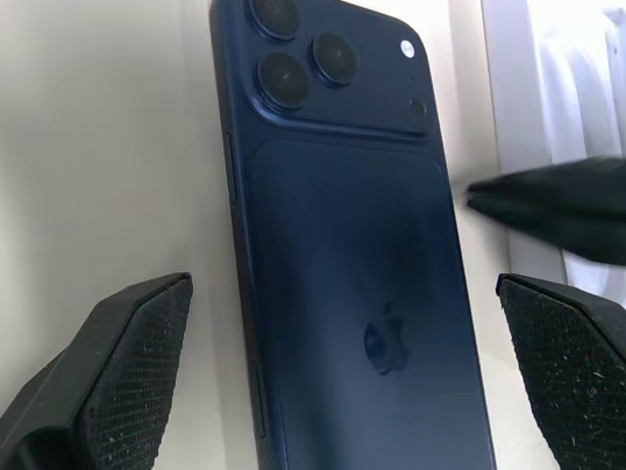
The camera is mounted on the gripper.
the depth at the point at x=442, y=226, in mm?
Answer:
147 mm.
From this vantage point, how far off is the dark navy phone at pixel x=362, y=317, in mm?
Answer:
120 mm.
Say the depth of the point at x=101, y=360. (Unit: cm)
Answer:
6.2 cm.
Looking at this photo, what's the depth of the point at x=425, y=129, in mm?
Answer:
151 mm.
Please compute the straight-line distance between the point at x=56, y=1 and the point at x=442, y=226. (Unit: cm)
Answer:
11.9 cm.
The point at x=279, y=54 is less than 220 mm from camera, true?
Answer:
Yes.
